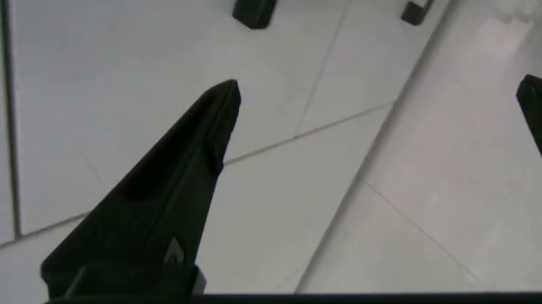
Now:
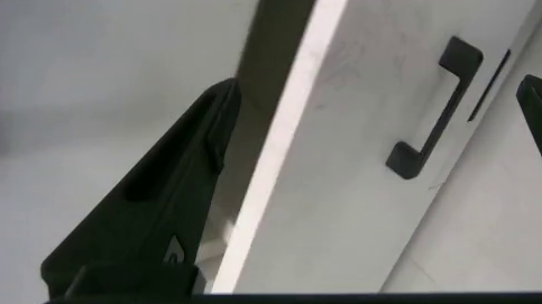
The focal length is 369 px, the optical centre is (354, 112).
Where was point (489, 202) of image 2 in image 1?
[446, 120]
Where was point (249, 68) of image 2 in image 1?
out of view
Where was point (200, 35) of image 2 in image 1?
out of view
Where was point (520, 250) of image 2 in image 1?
[476, 167]
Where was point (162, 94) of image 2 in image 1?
out of view
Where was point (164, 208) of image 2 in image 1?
on the gripper
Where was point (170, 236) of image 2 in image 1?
on the gripper
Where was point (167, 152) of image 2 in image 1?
on the gripper
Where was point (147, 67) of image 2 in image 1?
out of view
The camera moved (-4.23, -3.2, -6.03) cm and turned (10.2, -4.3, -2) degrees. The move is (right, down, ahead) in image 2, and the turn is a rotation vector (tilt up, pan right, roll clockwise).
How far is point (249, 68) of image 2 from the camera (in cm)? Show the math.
Same point in image 1: out of view, so can't triangulate
Depth by eye ≈ 21.0 cm
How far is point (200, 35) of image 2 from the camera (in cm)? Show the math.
Same point in image 1: out of view, so can't triangulate
Depth by eye ≈ 18.1 cm
